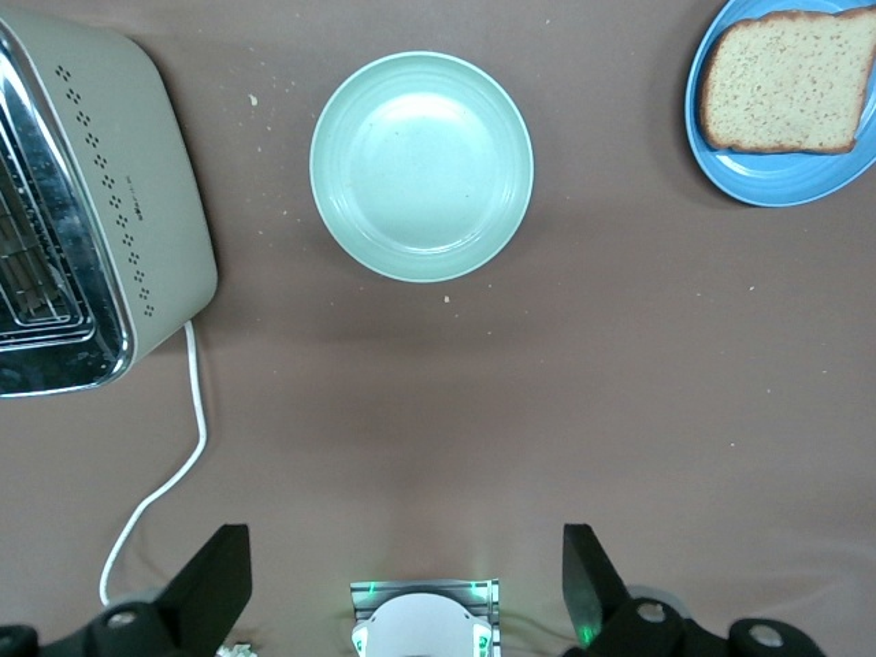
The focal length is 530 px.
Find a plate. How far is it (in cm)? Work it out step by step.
Location: (420, 149)
Endpoints: (421, 52), (421, 281)
Span in pixels = 281 − 52 = 229 px
Physical span ≈ 19.8 cm
Depth = focal length × physical span ÷ span in pixels = 530 × 19.8 ÷ 229 = 45.8 cm
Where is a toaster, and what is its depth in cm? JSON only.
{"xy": [107, 266], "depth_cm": 34.7}
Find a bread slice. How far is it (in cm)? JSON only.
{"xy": [783, 89], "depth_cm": 44.6}
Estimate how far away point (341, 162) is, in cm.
48.1
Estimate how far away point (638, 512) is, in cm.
65.3
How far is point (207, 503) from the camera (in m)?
0.640
